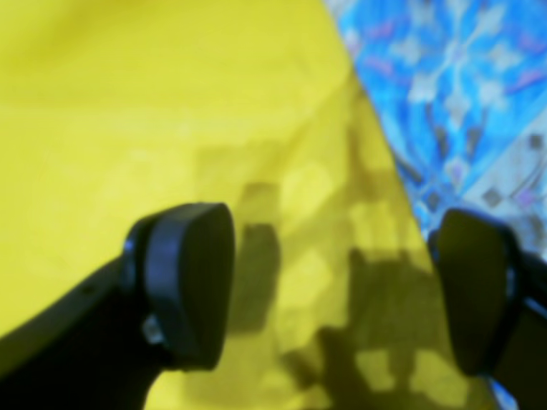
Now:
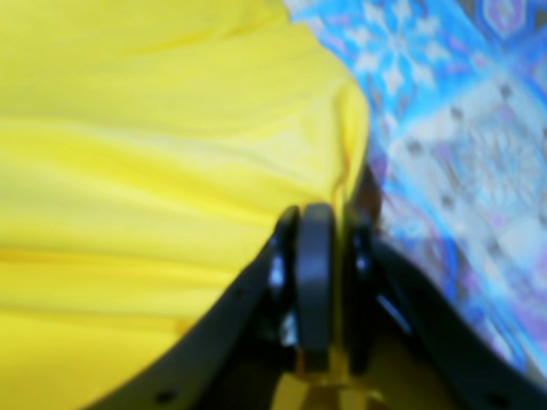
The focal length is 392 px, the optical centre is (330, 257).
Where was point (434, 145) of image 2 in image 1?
[513, 188]
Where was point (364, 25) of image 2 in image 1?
[414, 35]
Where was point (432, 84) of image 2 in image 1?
[503, 105]
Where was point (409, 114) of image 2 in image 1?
[480, 151]
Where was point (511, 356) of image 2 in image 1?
out of view
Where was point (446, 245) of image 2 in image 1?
hidden
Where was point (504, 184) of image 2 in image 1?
out of view
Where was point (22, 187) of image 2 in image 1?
hidden
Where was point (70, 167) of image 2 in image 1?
hidden
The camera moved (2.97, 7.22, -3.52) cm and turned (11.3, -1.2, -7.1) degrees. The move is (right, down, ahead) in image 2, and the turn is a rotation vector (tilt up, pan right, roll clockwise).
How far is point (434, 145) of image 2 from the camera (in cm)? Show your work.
Same point in image 1: (513, 188)
Lens distortion: small
Without the rotation = (513, 188) rotated by (-11.3, 1.2, 7.1) degrees = (524, 289)
Parallax in y = 289 − 145 = 144 px
Pixels from centre = 289 − 257 = 32 px
Depth = (focal length × move down − pixels from centre × move ahead) ÷ parallax = (392 × 7.22 − 32 × (-3.52)) ÷ 144 = (2830.24 − (-112.64)) ÷ 144 = 2942.88 ÷ 144 = 20.4 cm
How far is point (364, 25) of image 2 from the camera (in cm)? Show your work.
Same point in image 1: (414, 35)
Lens distortion: small
Without the rotation = (414, 35) rotated by (-11.3, 1.2, 7.1) degrees = (436, 138)
Parallax in y = 138 − 25 = 113 px
Pixels from centre = 138 − 257 = -119 px
Depth = (focal length × move down − pixels from centre × move ahead) ÷ parallax = (392 × 7.22 − (-119) × (-3.52)) ÷ 113 = (2830.24 − 418.88) ÷ 113 = 2411.36 ÷ 113 = 21.3 cm
